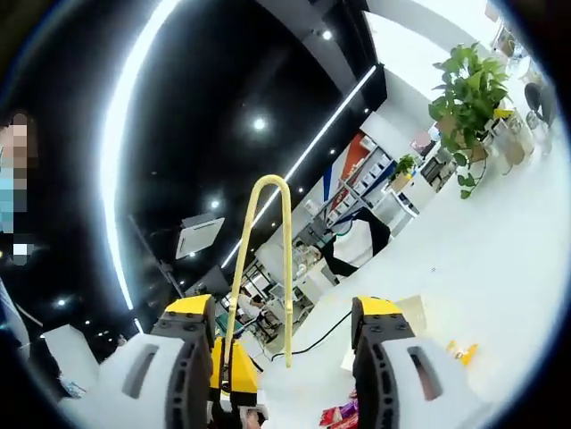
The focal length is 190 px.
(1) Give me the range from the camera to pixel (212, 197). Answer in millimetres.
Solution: 3140
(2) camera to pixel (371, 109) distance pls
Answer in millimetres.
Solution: 4013
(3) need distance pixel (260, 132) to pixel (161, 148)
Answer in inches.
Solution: 59.5
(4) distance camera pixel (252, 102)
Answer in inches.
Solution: 86.9
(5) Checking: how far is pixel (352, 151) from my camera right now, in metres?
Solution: 4.640
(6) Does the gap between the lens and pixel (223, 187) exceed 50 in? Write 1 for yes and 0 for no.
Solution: 1
